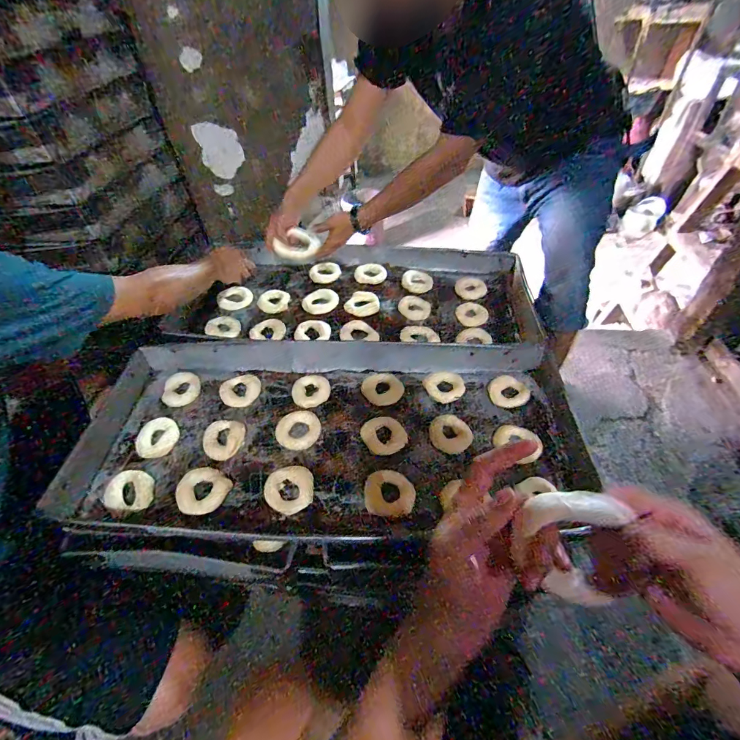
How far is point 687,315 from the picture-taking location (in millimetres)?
1302

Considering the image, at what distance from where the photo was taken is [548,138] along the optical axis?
912 mm

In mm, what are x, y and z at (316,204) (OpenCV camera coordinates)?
(-144, -445, 1062)

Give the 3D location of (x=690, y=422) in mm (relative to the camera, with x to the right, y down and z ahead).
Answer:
(928, 151, 1141)

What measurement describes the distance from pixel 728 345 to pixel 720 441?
0.331 meters

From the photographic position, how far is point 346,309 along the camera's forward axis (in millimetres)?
941

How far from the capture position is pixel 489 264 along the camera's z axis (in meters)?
1.065

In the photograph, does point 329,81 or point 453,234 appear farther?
point 453,234

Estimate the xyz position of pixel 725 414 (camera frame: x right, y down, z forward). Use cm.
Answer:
(101.0, 12.6, 112.0)

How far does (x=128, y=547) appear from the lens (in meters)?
0.564

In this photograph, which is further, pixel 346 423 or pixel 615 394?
pixel 615 394

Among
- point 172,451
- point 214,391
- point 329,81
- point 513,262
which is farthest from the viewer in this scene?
point 513,262

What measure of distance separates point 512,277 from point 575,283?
0.152m

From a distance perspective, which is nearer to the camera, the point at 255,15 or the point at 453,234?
the point at 255,15

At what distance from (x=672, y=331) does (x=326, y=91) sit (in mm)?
1331

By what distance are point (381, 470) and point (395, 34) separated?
90.4cm

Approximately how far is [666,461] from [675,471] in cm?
3.2

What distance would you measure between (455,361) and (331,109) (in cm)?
67.3

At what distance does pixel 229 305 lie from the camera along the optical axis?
3.201ft

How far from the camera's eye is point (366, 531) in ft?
1.952

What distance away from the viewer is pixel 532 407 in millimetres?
746

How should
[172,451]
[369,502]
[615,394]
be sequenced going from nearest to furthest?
[369,502] < [172,451] < [615,394]

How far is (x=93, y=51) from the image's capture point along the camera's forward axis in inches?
29.70
